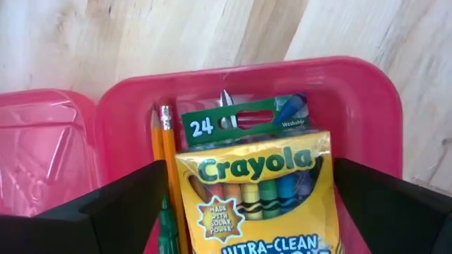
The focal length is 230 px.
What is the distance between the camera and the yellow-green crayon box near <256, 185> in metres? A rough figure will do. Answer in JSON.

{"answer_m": 0.10}

